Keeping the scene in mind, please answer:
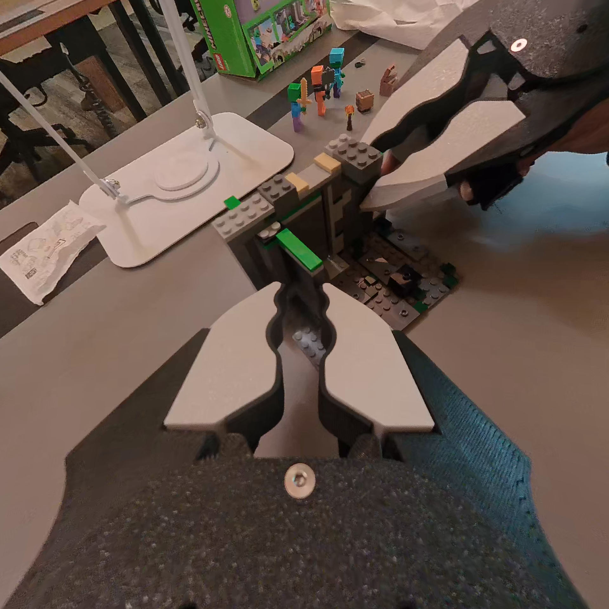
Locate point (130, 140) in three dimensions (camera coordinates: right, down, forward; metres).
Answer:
(-0.243, -0.228, 0.356)

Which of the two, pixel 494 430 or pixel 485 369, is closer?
pixel 494 430

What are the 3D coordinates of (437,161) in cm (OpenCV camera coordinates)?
(7.8, -8.4, 14.9)

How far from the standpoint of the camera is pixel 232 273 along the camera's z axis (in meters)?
0.228

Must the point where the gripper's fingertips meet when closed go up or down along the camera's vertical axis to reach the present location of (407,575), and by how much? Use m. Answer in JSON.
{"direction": "down", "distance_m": 0.050}

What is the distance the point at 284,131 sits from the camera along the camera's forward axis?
31.7 centimetres

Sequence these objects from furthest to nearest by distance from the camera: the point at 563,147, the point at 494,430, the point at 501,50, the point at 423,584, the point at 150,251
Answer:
1. the point at 150,251
2. the point at 563,147
3. the point at 501,50
4. the point at 494,430
5. the point at 423,584

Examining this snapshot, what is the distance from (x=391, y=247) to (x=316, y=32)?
0.443 m

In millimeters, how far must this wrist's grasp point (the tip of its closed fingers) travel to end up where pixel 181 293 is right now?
135

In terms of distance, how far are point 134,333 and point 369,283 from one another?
7.74 inches

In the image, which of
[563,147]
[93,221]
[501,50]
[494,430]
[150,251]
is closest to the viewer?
[494,430]

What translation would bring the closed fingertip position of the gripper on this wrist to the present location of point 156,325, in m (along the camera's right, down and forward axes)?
(-0.123, 0.027, 0.070)

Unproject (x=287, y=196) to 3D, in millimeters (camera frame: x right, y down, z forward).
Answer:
(-9, -60, 141)

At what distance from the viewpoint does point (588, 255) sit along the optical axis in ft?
0.619

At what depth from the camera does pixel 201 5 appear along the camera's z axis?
343 mm

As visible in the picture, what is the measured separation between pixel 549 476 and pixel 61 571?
200 mm

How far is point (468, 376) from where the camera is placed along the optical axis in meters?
0.164

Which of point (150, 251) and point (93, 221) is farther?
point (93, 221)

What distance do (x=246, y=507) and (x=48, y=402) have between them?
0.242 metres

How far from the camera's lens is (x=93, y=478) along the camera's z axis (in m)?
0.052

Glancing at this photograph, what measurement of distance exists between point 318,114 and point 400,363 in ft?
1.160

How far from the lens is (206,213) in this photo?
26.2cm

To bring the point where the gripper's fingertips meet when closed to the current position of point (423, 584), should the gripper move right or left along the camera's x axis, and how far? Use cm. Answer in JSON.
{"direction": "right", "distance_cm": 1.9}

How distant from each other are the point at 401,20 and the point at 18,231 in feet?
1.888

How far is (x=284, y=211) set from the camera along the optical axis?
0.147 m

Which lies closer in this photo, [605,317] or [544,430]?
[544,430]

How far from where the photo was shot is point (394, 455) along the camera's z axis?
0.060 m
